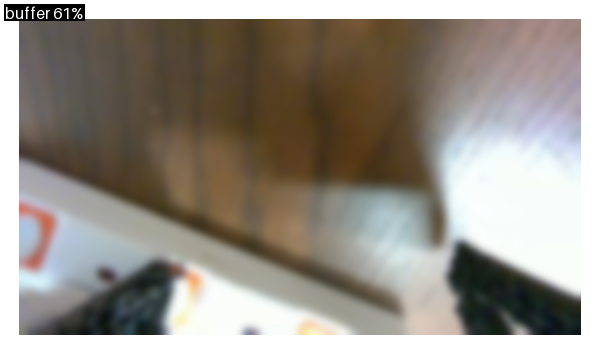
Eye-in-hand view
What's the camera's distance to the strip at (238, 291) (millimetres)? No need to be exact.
97 millimetres
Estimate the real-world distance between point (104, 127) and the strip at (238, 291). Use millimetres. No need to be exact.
74 millimetres
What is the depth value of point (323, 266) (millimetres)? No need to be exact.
112 millimetres
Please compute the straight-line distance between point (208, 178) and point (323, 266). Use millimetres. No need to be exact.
55 millimetres
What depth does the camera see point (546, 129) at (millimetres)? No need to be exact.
80 millimetres
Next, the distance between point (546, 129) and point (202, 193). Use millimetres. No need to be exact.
110 millimetres
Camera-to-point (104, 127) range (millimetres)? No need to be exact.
98 millimetres
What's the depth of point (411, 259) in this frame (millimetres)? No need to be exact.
105 millimetres
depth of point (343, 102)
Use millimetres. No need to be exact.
84 millimetres
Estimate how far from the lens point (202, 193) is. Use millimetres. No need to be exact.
105 millimetres
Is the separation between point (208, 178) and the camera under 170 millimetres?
yep
